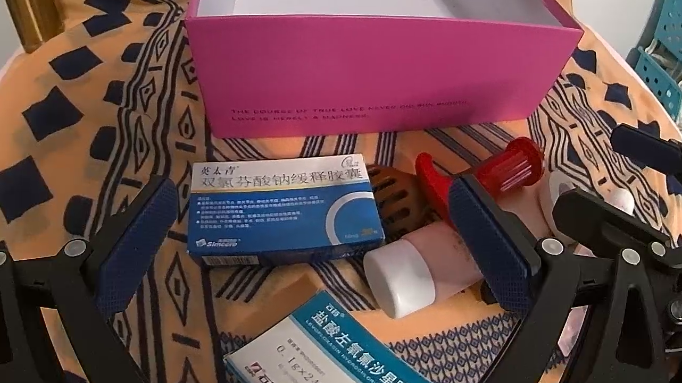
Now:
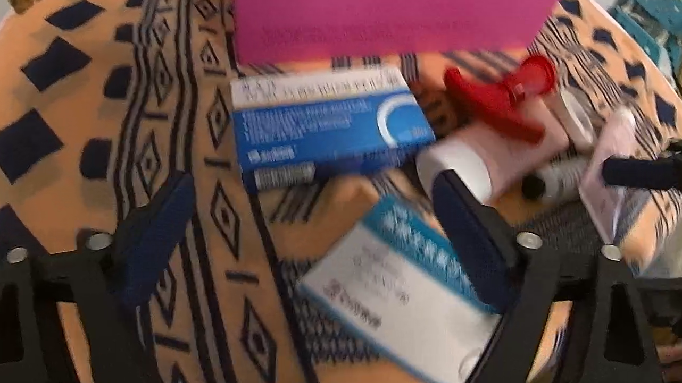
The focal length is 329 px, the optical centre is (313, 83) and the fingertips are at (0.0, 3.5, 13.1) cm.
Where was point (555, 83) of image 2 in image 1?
[543, 167]
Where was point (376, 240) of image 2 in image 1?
[302, 334]
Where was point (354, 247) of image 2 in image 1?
[280, 337]
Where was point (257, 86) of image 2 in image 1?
[215, 171]
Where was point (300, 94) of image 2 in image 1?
[255, 183]
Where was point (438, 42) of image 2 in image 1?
[423, 119]
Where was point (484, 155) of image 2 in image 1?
[431, 261]
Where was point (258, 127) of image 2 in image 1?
[209, 214]
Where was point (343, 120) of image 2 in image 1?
[292, 214]
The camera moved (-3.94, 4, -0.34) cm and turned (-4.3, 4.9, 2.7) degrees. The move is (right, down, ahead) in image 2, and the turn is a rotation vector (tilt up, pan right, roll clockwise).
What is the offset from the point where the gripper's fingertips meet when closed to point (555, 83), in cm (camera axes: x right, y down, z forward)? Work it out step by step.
In image 1: (543, 167)
Lens distortion: too large to triangulate
Depth ~ 19.4 cm
Right of the camera ~ 17.8 cm
Down from the camera ~ 0.0 cm
From the fingertips = (right, down, depth) - fingertips = (17.8, 0.0, 19.4) - (0.0, 3.5, 13.1) = (17.8, -3.5, 6.3) cm
Between the fingers? no
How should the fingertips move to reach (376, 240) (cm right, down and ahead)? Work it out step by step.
In image 1: (302, 334)
Lens distortion: large, but it mostly cancels out here
Corrected for the turn = (302, 334) rotated by (4.3, -4.9, -2.7) degrees = (286, 299)
Shift in x = 286 - 376 = -90 px
Pixels from centre = 286 - 313 = -27 px
Depth = (focal length * move right - pixels from centre * move ahead) / shift = (329 * (-3.94) - (-27) * (-0.34)) / (-90) = (-1296.26 - 9.18) / (-90) = -1305.44 / (-90) = 14.5 cm
Right of the camera ~ 3.1 cm
Down from the camera ~ 7.6 cm
From the fingertips = (right, down, depth) - fingertips = (3.1, 7.6, 14.5) - (0.0, 3.5, 13.1) = (3.1, 4.1, 1.4) cm
Between the fingers? no
